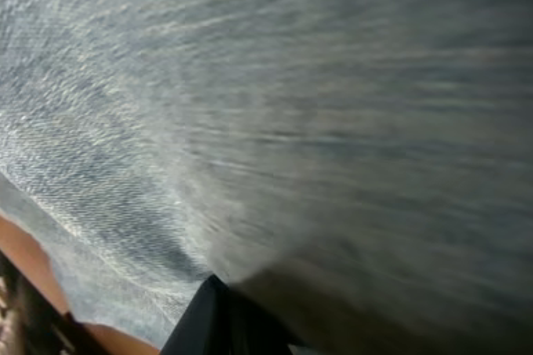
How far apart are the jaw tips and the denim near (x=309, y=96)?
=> approximately 5.5 centimetres
